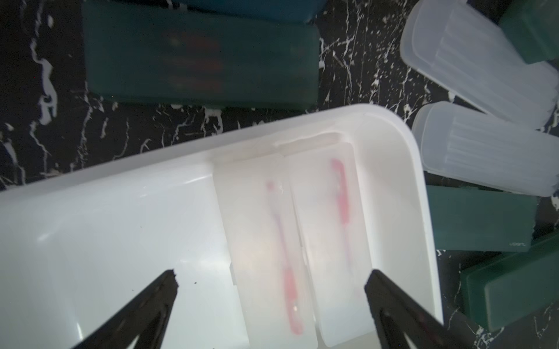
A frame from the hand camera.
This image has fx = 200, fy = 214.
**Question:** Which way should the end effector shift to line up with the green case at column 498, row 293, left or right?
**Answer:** right

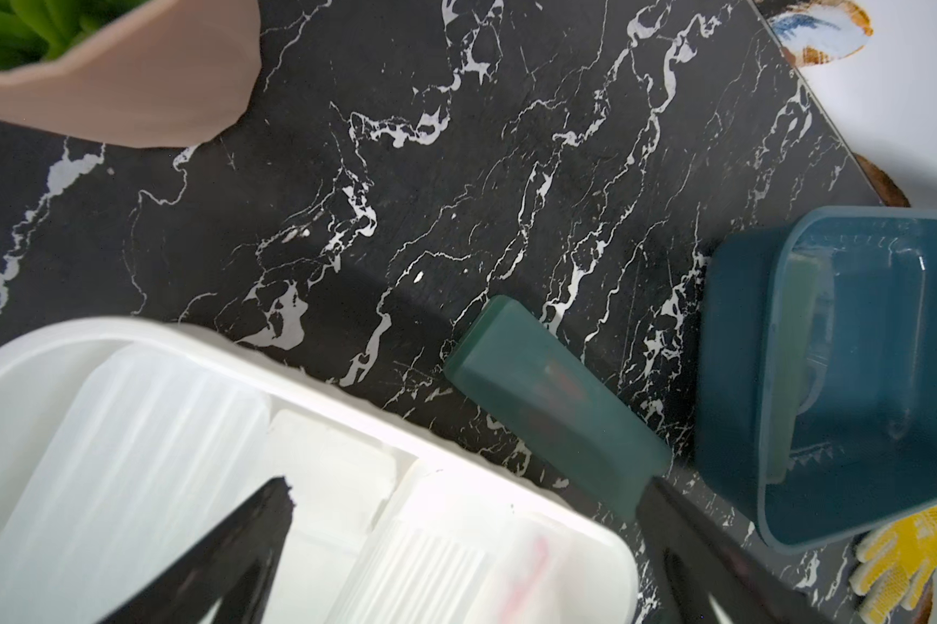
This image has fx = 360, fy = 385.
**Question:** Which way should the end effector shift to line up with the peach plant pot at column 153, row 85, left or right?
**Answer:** left

